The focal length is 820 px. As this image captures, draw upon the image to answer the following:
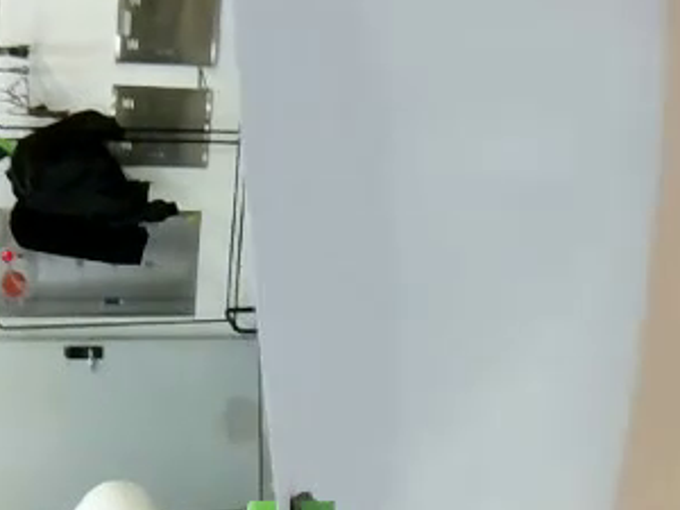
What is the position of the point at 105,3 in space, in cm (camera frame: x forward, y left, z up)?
(392.1, 117.7, 129.7)

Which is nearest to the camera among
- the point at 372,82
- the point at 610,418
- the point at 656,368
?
the point at 372,82

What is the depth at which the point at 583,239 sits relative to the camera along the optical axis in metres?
0.19

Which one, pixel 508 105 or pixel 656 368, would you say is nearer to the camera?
pixel 508 105

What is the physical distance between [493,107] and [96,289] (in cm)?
452.0

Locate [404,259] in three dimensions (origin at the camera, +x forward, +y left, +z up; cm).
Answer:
(16.3, -1.3, -0.1)

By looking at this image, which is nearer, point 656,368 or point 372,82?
point 372,82

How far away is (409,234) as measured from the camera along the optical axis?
6.39 inches

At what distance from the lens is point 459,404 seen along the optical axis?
0.575 ft

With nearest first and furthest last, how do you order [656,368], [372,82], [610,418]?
1. [372,82]
2. [610,418]
3. [656,368]

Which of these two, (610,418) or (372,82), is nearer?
(372,82)

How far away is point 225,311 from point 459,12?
4563 millimetres

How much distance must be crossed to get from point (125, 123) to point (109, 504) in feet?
11.51

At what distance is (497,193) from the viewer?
0.17 metres

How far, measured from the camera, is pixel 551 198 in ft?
0.59

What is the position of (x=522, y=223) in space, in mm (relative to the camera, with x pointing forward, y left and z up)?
(176, -40, 7)

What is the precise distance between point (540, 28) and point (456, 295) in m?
0.06

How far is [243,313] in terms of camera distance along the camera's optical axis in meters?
4.68

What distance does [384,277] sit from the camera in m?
0.16

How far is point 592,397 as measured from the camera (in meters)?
0.20

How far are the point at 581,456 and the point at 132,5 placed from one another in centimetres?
414.8

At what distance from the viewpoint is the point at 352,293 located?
15.7 cm

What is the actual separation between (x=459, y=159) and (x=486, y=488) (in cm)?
7.6
